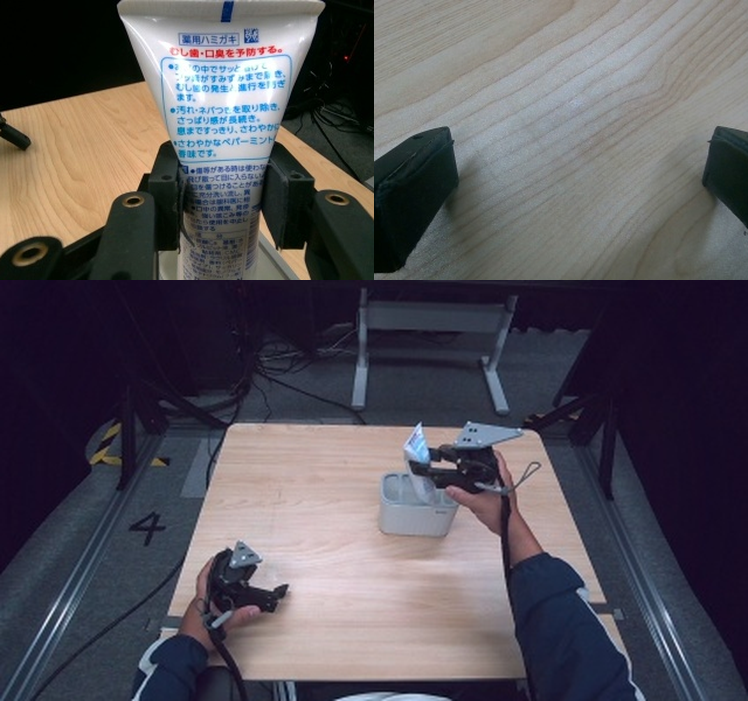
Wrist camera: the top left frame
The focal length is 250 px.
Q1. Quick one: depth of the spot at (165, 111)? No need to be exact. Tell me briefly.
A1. About 80 mm.

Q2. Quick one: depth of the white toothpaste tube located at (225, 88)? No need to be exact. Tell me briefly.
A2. About 76 mm.

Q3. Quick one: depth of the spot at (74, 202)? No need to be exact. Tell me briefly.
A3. About 321 mm.

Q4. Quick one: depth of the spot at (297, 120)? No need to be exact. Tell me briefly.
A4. About 1678 mm.

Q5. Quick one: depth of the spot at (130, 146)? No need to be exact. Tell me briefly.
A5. About 403 mm.

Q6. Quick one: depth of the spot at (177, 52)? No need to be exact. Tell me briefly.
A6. About 74 mm.

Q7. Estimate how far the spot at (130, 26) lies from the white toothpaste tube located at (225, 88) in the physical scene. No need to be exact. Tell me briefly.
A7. Best guess: 33 mm.

